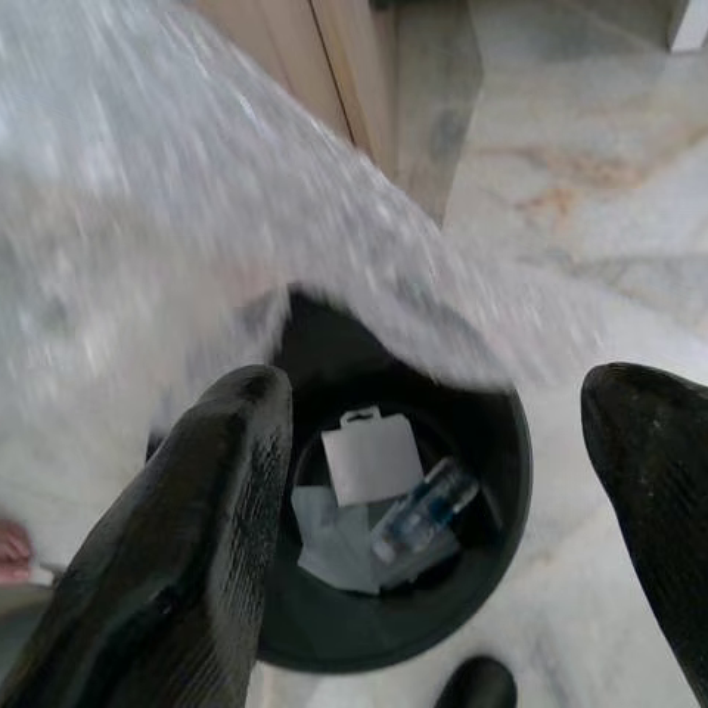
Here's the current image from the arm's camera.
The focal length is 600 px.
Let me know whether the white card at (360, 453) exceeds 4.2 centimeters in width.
yes
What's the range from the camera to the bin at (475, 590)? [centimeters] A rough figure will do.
41 centimeters
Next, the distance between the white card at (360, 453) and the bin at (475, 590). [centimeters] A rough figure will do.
29 centimeters
